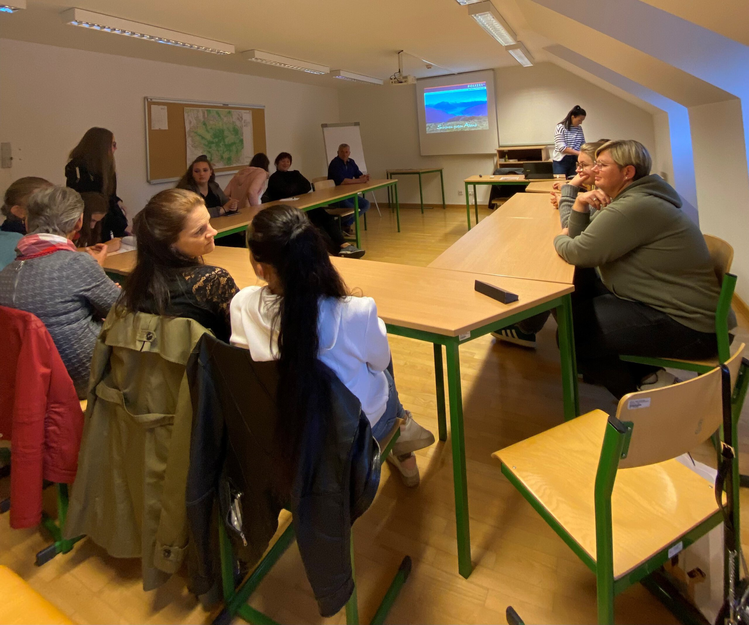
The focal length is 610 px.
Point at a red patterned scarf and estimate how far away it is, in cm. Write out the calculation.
Pixel: (42, 246)
Edge pixels: (16, 249), (72, 242)
Size in pixels = √((72 − 16)² + (249 − 242)²) = 56 px
True size ≈ 23.4 cm
Distance = focal length × true size / size in pixels = 610 × 23.4 / 56 = 254.9 cm
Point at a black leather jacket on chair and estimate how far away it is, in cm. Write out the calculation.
Pixel: (256, 472)
Edge pixels: (198, 344), (348, 598)
Size in pixels = √((348 − 198)² + (598 − 344)²) = 295 px
True size ≈ 89.9 cm
Distance = focal length × true size / size in pixels = 610 × 89.9 / 295 = 185.9 cm
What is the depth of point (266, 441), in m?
1.849
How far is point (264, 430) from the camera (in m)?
1.839
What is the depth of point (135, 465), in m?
2.183
